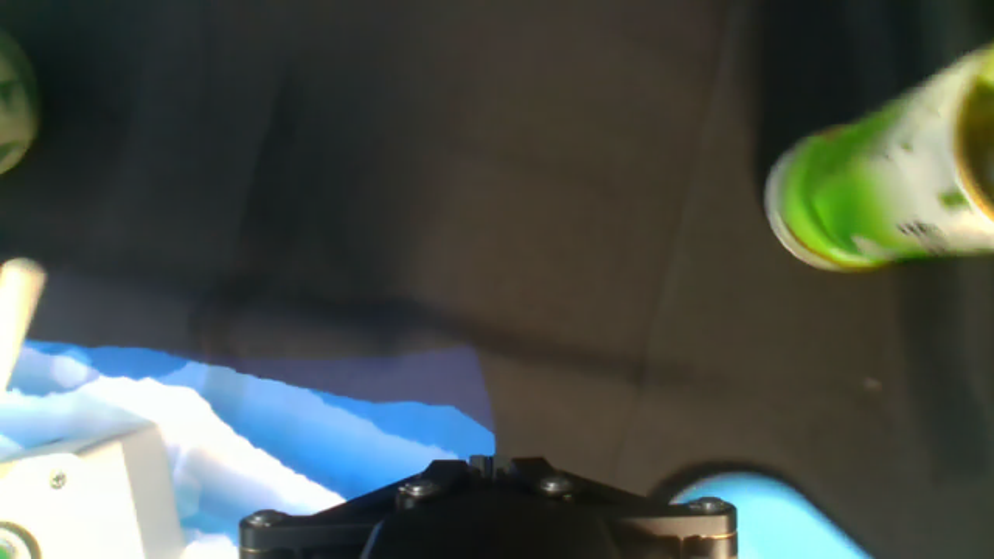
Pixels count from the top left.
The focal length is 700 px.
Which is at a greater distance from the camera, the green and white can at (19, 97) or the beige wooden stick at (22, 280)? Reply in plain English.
The green and white can is farther.
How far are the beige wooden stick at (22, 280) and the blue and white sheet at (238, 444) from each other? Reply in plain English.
That's roughly 0.128 m.
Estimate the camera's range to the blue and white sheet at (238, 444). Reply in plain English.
Maybe 0.348 m.
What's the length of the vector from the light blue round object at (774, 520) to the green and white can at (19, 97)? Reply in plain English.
Somewhere around 0.409 m.
